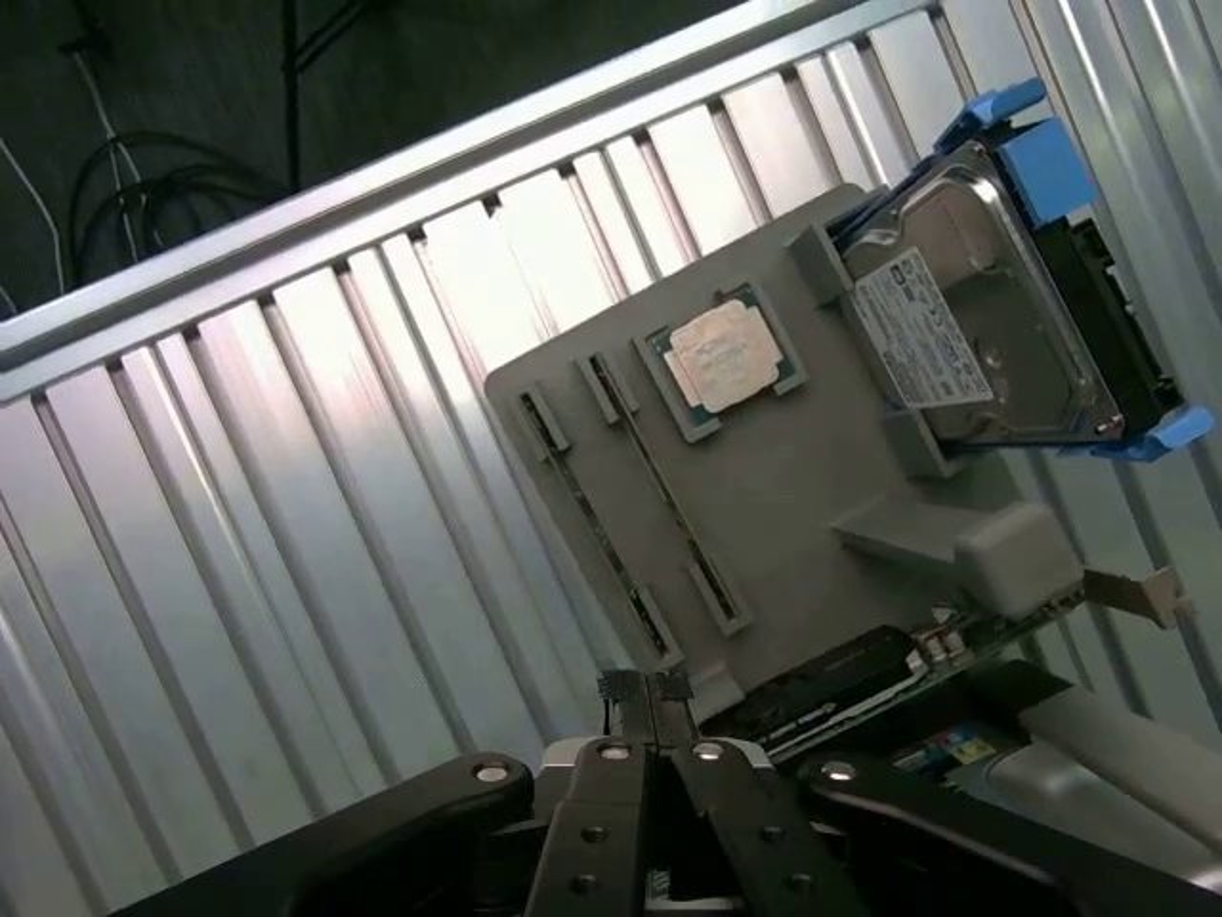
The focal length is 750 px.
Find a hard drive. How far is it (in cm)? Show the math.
Position in the image: (999, 329)
Endpoints: (920, 176), (1056, 444)
Size in pixels = √((1056 − 920)² + (444 − 176)²) = 301 px
Actual size ≈ 10.0 cm
Distance from the camera = focal length × actual size / size in pixels = 750 × 10.0 / 301 = 24.9 cm
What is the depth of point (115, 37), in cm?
124.0
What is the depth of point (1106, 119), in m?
0.377
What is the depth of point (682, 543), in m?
0.360
